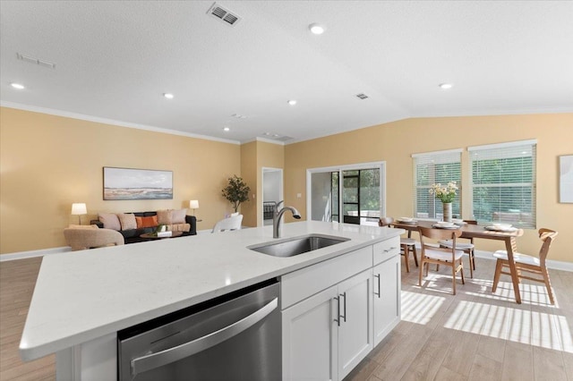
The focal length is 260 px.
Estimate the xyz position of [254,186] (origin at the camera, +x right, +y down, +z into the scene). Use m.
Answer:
(-0.93, -0.12, 7.46)

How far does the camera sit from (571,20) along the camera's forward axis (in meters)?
2.10

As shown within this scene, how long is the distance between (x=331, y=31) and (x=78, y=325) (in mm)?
2865

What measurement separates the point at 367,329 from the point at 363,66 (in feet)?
9.70

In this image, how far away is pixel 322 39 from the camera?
2674 mm

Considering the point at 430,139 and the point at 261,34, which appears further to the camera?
the point at 430,139

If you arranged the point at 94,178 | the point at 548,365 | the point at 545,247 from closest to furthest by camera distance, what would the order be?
the point at 548,365, the point at 545,247, the point at 94,178

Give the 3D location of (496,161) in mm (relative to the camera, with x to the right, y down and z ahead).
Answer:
(3678, -510, 4473)

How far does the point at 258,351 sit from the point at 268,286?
0.27 m

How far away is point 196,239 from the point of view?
5.90 ft

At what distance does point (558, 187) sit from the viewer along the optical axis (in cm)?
392

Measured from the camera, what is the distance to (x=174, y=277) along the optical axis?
101 centimetres

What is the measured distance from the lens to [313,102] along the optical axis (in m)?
4.56

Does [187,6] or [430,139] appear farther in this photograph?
[430,139]

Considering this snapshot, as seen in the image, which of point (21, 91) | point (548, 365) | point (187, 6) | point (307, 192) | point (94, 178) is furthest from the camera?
point (307, 192)

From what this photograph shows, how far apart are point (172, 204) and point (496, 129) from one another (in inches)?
278

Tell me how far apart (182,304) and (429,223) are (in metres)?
4.20

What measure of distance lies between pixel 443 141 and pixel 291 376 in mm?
5162

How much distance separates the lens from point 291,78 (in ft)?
11.8

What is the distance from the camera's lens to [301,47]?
112 inches

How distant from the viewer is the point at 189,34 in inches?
102

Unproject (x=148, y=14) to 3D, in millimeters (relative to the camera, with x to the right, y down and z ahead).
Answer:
(-1262, -1606, 2330)

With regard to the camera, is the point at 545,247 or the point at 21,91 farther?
the point at 21,91
